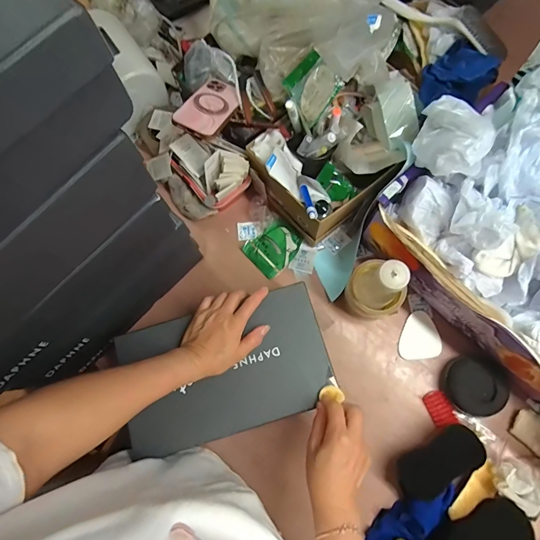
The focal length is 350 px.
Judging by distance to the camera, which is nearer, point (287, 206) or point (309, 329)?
point (309, 329)

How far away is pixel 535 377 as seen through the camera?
507 millimetres

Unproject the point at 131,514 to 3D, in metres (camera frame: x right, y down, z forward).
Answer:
(-0.098, 0.174, 0.250)

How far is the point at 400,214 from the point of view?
1.728 feet

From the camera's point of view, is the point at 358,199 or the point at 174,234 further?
the point at 358,199

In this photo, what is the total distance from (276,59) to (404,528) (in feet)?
2.447

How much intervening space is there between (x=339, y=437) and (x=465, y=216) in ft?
1.031

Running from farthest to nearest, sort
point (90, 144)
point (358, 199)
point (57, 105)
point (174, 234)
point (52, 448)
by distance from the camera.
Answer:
point (358, 199) > point (174, 234) > point (52, 448) > point (90, 144) > point (57, 105)

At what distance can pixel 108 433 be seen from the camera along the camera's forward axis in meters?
0.368

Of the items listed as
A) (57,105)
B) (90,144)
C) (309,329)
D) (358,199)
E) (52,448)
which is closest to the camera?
(57,105)

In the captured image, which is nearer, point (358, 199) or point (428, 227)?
point (428, 227)

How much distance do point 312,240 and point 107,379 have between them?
0.390 metres

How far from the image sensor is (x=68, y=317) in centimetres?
41.2

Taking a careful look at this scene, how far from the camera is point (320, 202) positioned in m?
0.549

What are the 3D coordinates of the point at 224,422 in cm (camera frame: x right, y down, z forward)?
(-6.4, 21.2, 49.0)

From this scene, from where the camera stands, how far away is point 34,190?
262 mm

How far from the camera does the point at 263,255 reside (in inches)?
25.34

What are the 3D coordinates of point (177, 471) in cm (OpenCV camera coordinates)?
(-11.3, 24.7, 43.2)

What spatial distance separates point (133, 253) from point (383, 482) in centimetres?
51.1

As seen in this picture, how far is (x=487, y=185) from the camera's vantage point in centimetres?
48.9

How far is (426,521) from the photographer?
0.497 meters

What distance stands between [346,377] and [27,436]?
1.455 ft

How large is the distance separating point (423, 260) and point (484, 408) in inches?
10.13
